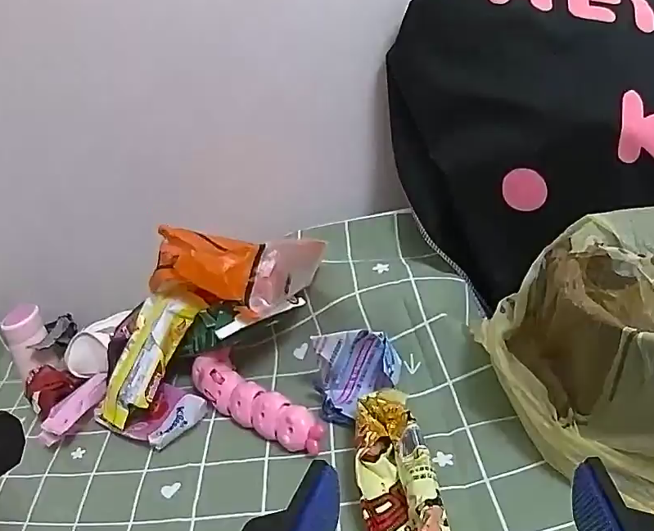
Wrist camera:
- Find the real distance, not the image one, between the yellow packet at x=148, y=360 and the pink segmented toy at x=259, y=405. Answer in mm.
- It's about 99 millimetres.
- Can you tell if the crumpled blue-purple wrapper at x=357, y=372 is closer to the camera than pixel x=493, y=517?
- no
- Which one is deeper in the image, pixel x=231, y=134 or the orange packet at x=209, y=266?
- Pixel x=231, y=134, by depth.
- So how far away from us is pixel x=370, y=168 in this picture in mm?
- Roughly 499 millimetres.
